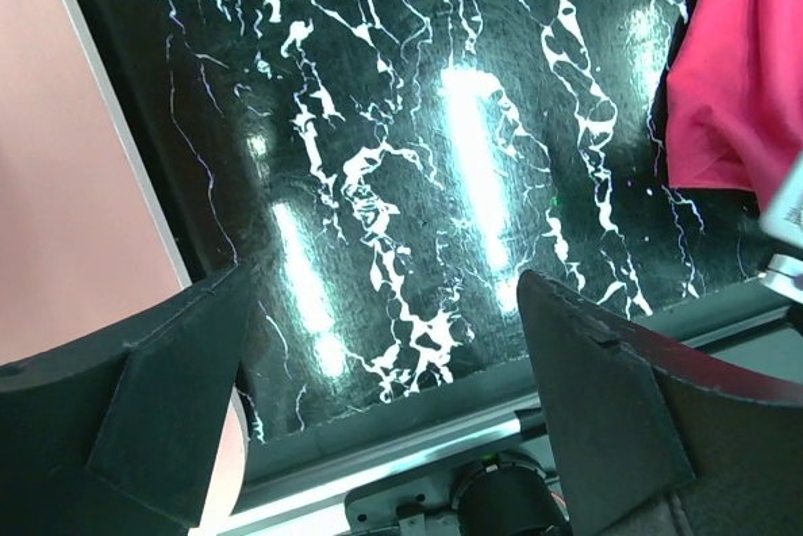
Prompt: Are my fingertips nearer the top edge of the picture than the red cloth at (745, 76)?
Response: no

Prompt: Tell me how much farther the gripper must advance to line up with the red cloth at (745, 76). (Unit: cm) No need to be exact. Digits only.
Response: 18

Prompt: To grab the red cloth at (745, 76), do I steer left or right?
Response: right

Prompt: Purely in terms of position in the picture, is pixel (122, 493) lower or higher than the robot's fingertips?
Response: lower

